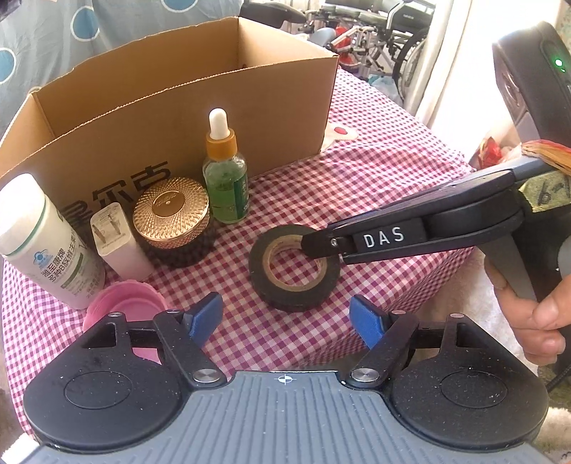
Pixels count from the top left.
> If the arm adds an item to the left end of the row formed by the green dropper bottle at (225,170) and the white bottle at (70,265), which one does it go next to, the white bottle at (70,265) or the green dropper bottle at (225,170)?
The white bottle
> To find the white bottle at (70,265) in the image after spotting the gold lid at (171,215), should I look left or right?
Left
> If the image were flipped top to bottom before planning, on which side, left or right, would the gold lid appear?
Left
